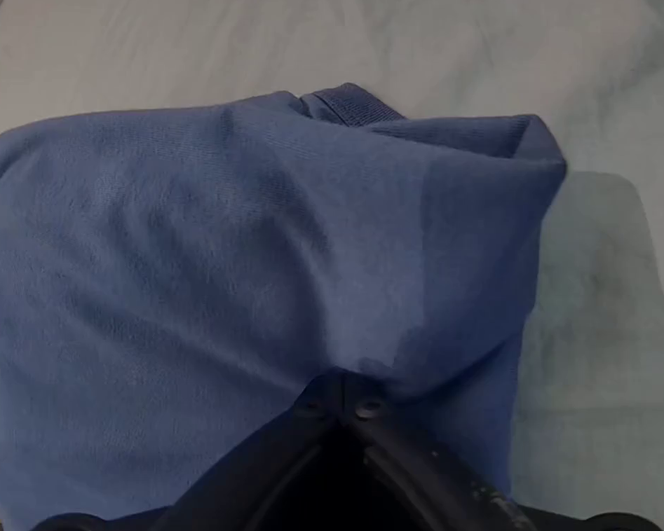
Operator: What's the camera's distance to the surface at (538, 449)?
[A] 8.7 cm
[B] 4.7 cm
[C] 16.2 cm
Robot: [A]
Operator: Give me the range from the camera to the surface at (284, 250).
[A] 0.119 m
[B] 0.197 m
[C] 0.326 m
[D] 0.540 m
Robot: [A]
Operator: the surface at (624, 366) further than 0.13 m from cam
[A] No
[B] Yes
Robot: [A]
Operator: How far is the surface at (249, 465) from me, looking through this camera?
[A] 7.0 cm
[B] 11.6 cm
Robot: [A]
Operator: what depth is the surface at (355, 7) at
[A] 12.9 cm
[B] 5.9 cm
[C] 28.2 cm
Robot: [A]
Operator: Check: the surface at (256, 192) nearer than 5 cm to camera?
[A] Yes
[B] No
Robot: [B]
